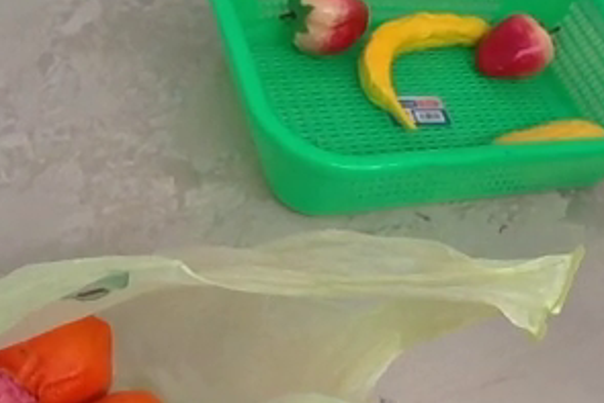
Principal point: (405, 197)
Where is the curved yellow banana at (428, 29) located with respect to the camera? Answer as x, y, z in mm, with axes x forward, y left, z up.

(707, -21, 148)

